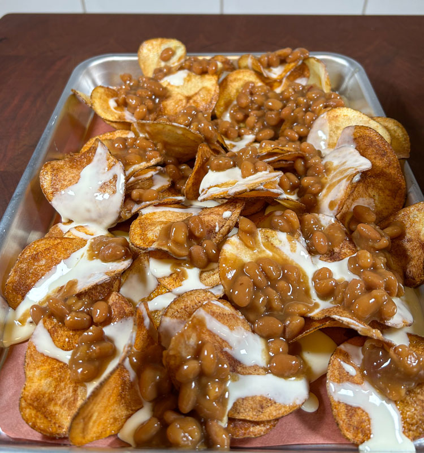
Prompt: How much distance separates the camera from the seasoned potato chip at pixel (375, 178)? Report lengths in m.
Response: 0.300 meters

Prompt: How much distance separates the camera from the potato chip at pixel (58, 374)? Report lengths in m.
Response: 0.247 meters

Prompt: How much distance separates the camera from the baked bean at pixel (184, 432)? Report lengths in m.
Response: 0.226 meters

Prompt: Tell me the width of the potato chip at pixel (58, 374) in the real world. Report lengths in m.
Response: 0.049 meters

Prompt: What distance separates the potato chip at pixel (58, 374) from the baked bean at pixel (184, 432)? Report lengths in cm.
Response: 5.8 centimeters

